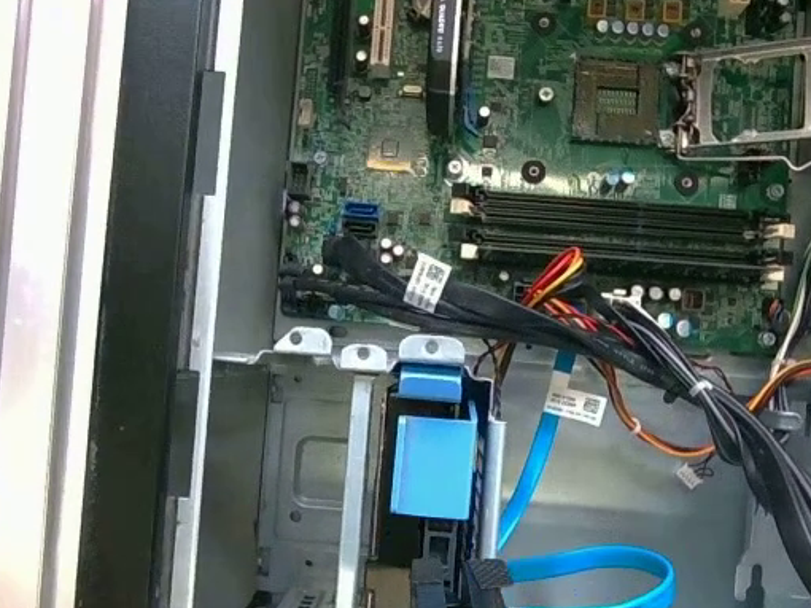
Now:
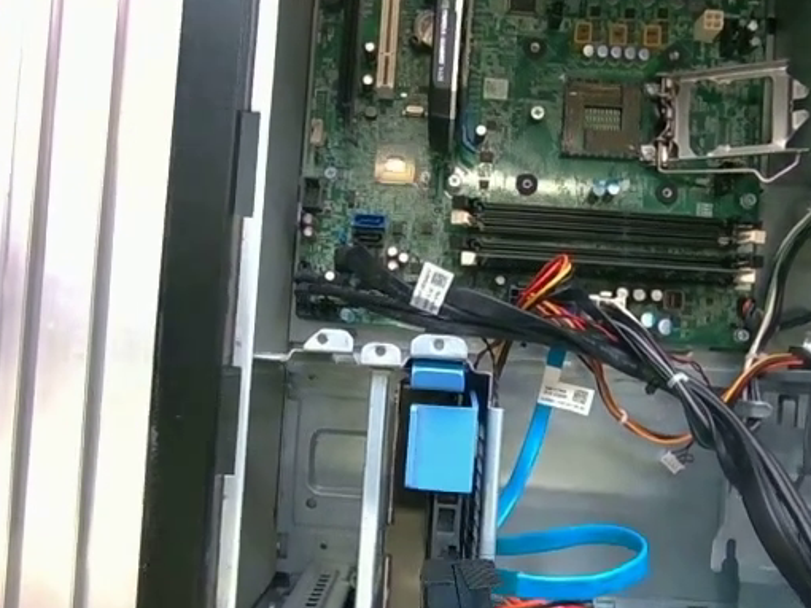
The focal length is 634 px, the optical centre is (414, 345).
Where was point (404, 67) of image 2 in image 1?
[401, 43]
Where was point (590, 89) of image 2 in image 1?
[604, 69]
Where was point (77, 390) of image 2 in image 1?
[45, 391]
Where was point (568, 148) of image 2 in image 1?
[579, 133]
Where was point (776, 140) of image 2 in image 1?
[809, 125]
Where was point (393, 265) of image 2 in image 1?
[387, 258]
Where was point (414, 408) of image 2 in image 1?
[402, 420]
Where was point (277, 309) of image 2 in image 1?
[259, 305]
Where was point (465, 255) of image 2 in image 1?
[465, 248]
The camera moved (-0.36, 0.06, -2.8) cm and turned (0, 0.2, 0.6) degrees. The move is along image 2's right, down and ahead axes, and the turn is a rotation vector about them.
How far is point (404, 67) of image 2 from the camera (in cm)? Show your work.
In image 1: (401, 43)
Lens distortion: small
With the camera's turn undone = (401, 43) rotated by (0, -0.2, -0.6) degrees = (396, 43)
Shift in y = 43 - 67 = -24 px
Pixels from centre = 43 - 345 = -302 px
Depth = (focal length * move down - pixels from centre * move ahead) / shift = (634 * 0.06 - (-302) * (-2.8)) / (-24) = (38.04 - 845.6) / (-24) = -807.56 / (-24) = 33.6 cm
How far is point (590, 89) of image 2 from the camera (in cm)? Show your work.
In image 1: (604, 69)
Lens distortion: small
With the camera's turn undone = (604, 69) rotated by (0, -0.2, -0.6) degrees = (599, 67)
Shift in y = 67 - 89 = -22 px
Pixels from centre = 67 - 345 = -278 px
Depth = (focal length * move down - pixels from centre * move ahead) / shift = (634 * 0.06 - (-278) * (-2.8)) / (-22) = (38.04 - 778.4) / (-22) = -740.36 / (-22) = 33.7 cm
